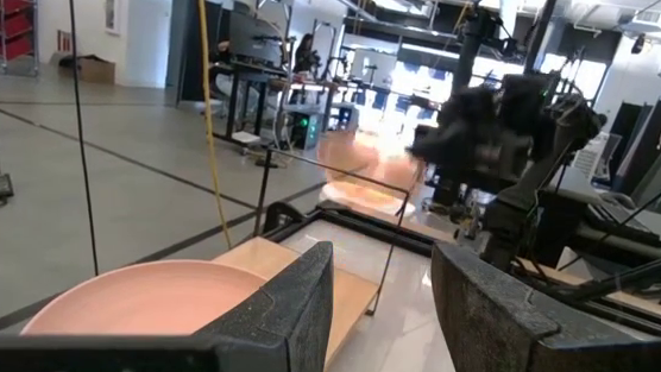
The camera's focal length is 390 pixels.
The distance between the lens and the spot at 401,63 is 16.0 ft.
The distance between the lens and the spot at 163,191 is 9.7 ft.
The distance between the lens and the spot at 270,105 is 15.8 ft.
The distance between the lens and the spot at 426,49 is 16.0 ft.
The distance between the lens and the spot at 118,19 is 18.3 ft.
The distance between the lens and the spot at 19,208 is 7.5 ft.
